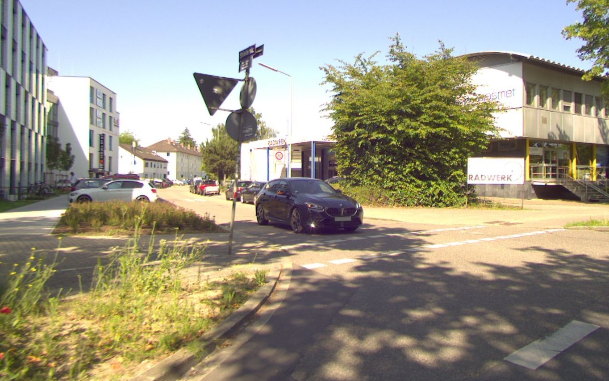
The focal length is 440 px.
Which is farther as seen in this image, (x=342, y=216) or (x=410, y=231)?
(x=410, y=231)

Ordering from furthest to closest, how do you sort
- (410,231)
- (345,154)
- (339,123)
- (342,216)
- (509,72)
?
1. (509,72)
2. (345,154)
3. (339,123)
4. (410,231)
5. (342,216)

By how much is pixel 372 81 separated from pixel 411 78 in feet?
12.3

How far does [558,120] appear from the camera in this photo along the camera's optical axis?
2975cm

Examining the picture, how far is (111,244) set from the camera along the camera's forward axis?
893 centimetres

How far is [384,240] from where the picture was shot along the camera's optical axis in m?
9.99

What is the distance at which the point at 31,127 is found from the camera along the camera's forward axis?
5140cm

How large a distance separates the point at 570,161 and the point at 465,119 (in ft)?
49.9

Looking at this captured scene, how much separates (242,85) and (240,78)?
0.18 m

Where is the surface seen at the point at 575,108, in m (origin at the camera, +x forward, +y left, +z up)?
(30.89, -19.10, 5.56)

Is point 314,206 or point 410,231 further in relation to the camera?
point 410,231

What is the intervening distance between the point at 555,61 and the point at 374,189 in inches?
604

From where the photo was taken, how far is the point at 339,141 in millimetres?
24389

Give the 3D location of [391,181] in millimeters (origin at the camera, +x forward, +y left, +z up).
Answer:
(22244, -4389, 434)

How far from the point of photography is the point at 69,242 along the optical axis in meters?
8.86

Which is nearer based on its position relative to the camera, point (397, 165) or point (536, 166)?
point (397, 165)

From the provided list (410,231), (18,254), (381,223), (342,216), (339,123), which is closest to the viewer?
(18,254)

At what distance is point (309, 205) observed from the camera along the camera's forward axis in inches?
440

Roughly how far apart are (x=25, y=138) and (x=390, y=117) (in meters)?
42.6

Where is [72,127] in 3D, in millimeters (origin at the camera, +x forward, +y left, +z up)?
(74617, 39191, 10323)

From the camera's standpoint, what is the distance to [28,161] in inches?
1965

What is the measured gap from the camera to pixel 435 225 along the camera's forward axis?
13669mm

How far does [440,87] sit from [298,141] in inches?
788
